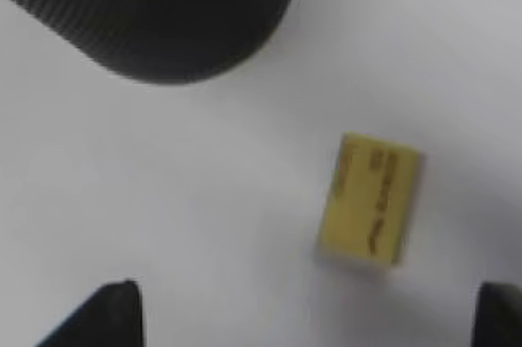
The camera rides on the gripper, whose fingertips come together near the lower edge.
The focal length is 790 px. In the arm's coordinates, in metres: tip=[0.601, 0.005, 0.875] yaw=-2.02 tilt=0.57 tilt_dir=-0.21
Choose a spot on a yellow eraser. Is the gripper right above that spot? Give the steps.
Yellow eraser: pixel (364, 225)
Spot straight below the gripper: (352, 309)
Offset right in the image ~ 0.004 m
Offset up in the image ~ 0.022 m
Image right, in the arm's axes = (cos(yaw), sin(yaw)) = (cos(-2.02), sin(-2.02)) = (-0.434, -0.901)
Image up, in the arm's axes = (-sin(yaw), cos(yaw)) = (0.901, -0.434)
Move = offset right * image right + offset up * image up = 0.004 * (-0.434, -0.901) + 0.022 * (0.901, -0.434) = (0.018, -0.013) m
Target = tip + move = (0.601, 0.005) + (0.018, -0.013) = (0.619, -0.008) m
Length of the move = sqrt(0.018**2 + (-0.013)**2) = 0.022 m
Lined up (within 0.02 m)? 0.022 >= 0.02, so no
